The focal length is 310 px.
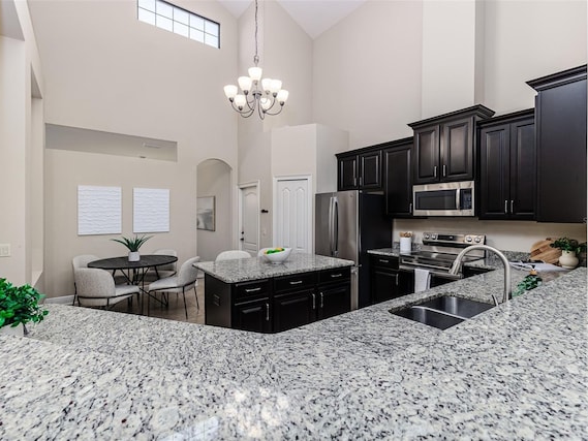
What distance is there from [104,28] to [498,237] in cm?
673

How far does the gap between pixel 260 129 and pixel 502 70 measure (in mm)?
3773

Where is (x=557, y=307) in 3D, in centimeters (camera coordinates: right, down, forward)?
(94, 31, 111)

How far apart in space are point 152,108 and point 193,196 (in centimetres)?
174

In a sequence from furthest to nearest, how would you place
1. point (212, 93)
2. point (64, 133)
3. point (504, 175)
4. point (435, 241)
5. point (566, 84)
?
point (212, 93) > point (64, 133) > point (435, 241) > point (504, 175) > point (566, 84)

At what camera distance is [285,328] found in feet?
8.92

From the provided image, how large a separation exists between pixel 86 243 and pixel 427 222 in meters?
5.33

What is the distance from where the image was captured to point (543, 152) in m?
2.73

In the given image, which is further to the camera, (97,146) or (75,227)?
(97,146)

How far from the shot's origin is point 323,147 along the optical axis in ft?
17.1

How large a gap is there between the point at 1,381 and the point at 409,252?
422 cm

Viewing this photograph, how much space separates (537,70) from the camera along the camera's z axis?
3518 mm

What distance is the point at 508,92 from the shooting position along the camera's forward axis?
3.74m

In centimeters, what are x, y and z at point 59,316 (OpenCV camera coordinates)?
(-110, 45, 142)

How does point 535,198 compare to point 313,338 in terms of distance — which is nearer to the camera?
point 313,338

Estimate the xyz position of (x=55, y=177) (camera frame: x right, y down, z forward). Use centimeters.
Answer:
(-369, -67, 466)

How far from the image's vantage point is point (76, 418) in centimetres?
44

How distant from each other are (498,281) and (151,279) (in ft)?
15.9

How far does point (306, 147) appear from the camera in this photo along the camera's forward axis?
521 cm

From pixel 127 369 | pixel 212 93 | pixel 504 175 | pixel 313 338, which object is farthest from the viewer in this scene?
pixel 212 93

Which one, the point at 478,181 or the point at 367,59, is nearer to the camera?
the point at 478,181

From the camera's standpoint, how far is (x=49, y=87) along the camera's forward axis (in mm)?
4616

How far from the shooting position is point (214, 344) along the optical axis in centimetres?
113
